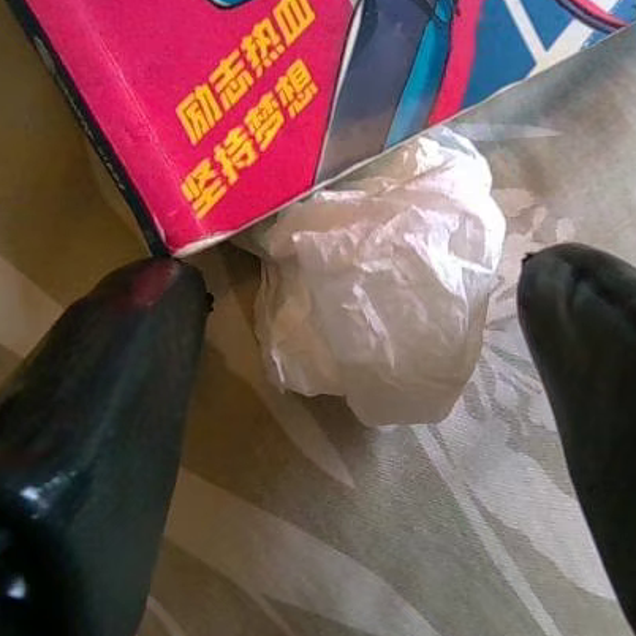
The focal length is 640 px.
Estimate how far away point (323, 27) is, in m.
0.10
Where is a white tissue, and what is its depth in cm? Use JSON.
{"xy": [378, 268], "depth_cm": 9.4}
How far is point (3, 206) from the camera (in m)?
0.11
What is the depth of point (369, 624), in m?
0.12
